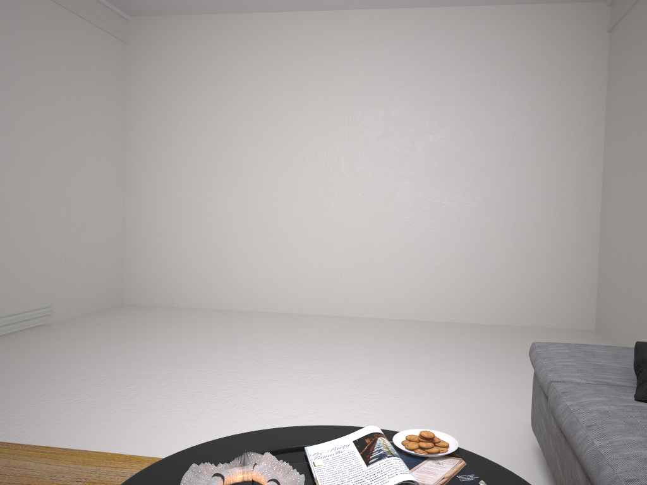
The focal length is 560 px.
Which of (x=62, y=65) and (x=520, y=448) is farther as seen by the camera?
(x=62, y=65)

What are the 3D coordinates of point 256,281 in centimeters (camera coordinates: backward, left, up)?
(-610, 97, -42)

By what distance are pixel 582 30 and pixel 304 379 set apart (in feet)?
14.3

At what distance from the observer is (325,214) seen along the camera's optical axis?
19.5 ft

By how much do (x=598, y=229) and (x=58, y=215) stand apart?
5179 millimetres

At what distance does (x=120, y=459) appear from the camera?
233cm

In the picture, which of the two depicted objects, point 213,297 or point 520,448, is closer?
point 520,448

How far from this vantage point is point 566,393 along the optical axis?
1981 mm

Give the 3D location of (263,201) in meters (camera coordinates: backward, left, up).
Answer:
(-6.06, 0.90, 0.45)

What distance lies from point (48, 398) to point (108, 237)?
3.19 meters

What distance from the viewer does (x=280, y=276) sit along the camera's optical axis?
19.9 feet

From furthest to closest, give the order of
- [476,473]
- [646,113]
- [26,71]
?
[26,71] > [646,113] > [476,473]

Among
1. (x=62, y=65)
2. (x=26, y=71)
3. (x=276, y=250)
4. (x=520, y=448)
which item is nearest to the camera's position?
(x=520, y=448)

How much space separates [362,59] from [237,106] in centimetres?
143

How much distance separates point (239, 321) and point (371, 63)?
2.96 m

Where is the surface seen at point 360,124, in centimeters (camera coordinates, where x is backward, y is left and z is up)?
(-586, -15, 124)

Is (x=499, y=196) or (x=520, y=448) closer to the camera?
(x=520, y=448)

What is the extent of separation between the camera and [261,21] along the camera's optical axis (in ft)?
19.6

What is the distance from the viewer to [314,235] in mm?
5982

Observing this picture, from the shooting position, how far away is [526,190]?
5619 mm

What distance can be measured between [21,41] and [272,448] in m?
4.68

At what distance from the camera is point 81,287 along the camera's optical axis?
559 centimetres

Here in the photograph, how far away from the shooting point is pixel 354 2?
221 inches
